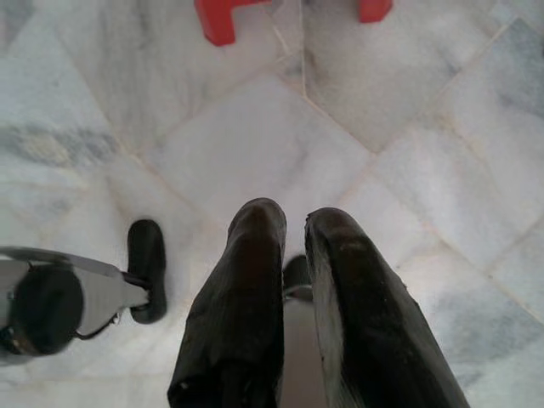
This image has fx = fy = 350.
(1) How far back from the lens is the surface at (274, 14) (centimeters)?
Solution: approximately 63.4 cm
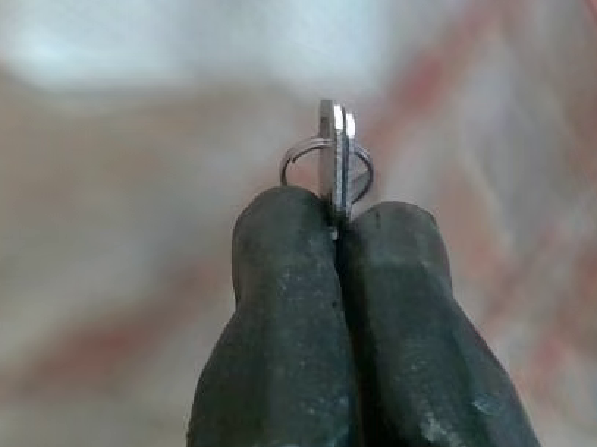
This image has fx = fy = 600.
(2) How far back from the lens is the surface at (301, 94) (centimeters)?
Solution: approximately 15.0 cm
